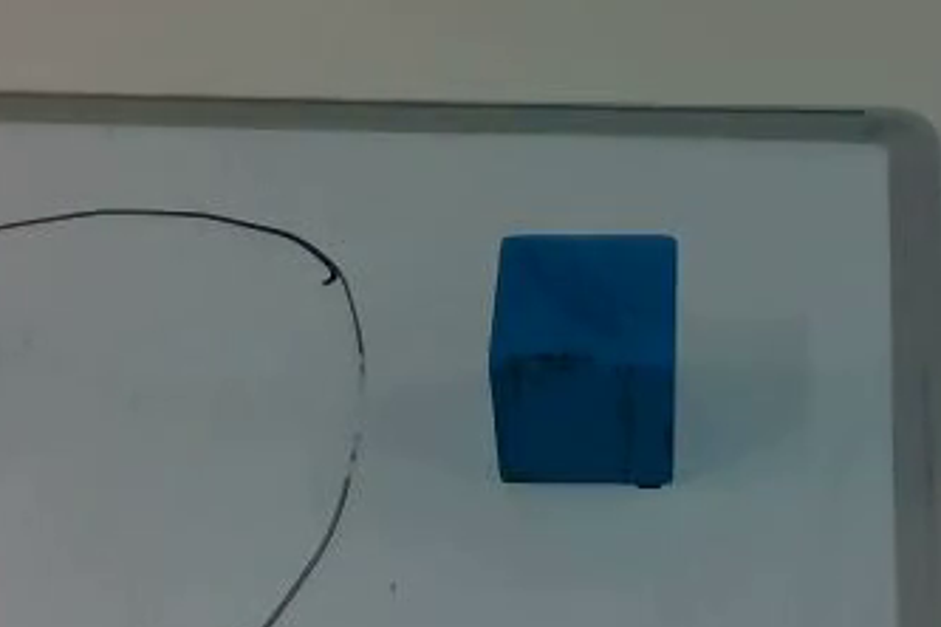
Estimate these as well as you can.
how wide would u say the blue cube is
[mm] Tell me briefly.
The estimated width of the blue cube is 49 millimeters.
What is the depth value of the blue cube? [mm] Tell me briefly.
The range from the camera to the blue cube is 447 millimeters.
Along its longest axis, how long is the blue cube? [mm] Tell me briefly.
The object referred to as the blue cube is roughly 69 millimeters long.
